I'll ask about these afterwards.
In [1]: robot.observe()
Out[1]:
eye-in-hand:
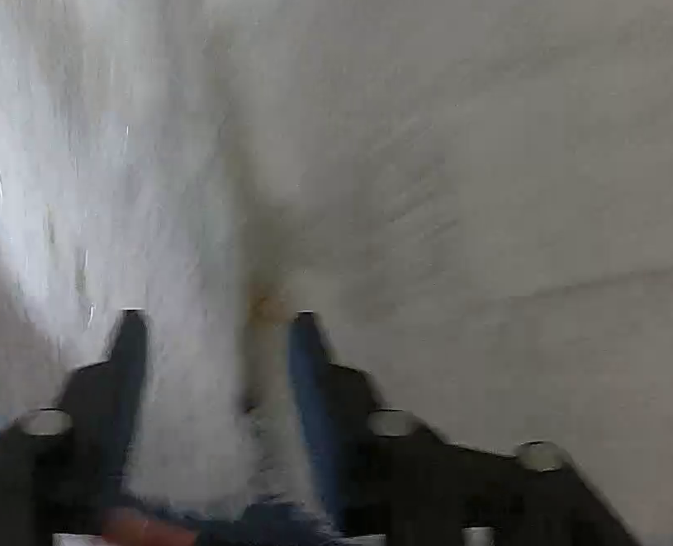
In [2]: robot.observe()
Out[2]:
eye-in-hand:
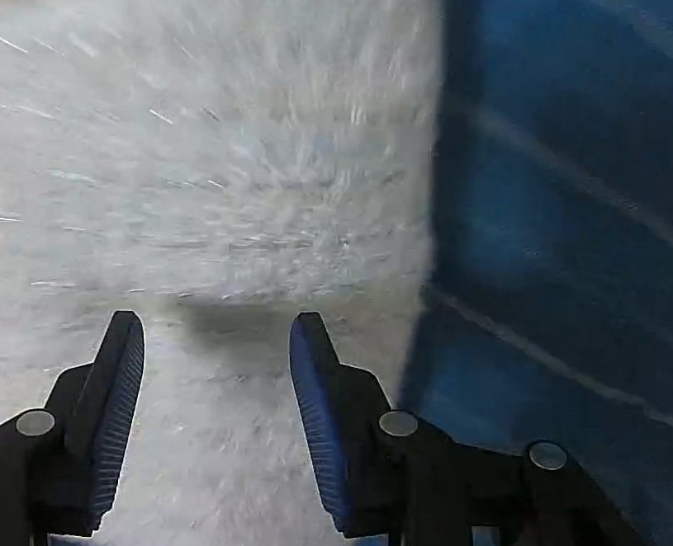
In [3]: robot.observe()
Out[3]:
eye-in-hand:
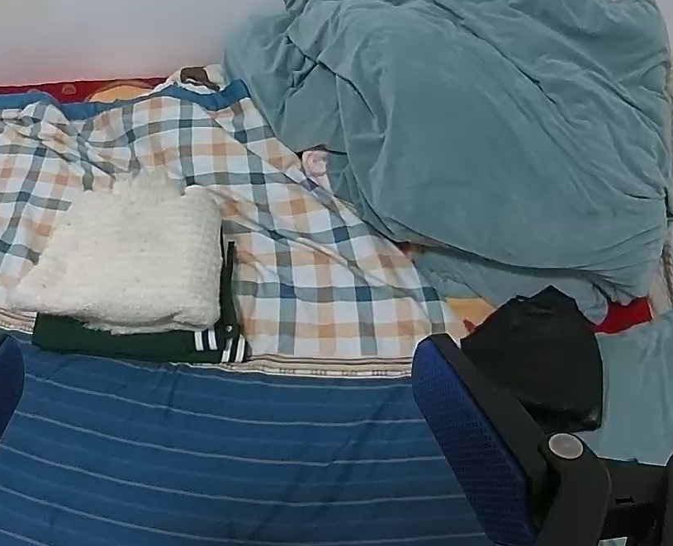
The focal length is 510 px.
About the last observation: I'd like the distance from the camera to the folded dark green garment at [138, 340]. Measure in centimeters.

Roughly 82.0 centimeters.

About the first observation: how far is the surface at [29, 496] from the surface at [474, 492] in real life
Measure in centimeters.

Best guess: 6.8 centimeters.

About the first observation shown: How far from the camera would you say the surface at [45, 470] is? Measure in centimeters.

Somewhere near 6.8 centimeters.

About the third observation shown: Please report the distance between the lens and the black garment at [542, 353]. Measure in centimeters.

Its depth is about 93.6 centimeters.

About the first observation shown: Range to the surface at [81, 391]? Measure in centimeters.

It's 8.7 centimeters away.

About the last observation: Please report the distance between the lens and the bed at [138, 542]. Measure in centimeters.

The bed at [138, 542] sits about 62.1 centimeters away.

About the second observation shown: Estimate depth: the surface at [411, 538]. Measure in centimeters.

Roughly 6.2 centimeters.

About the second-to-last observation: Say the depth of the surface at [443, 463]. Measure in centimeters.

About 7.5 centimeters from the camera.

